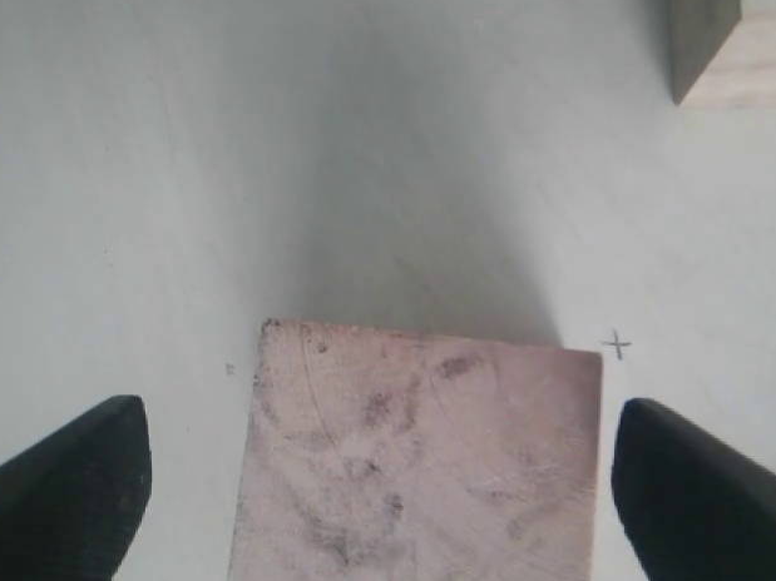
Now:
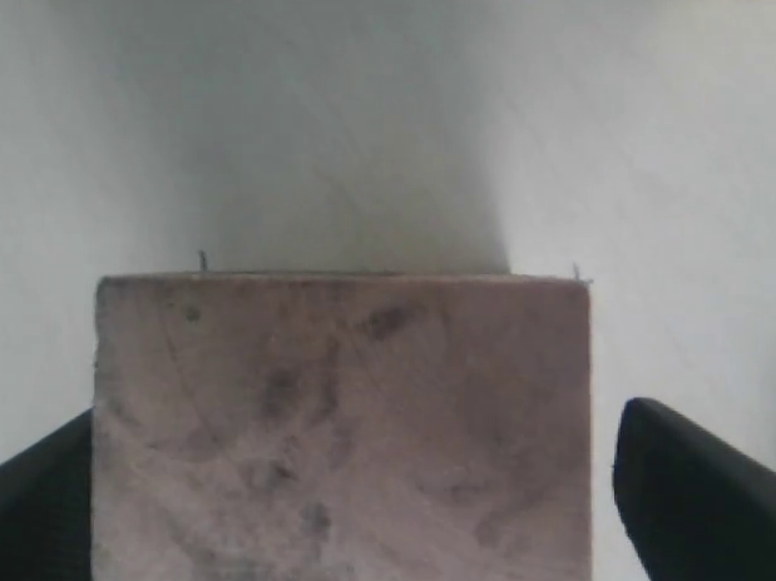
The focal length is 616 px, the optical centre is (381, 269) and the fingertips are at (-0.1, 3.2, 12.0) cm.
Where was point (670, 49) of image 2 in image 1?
[676, 147]
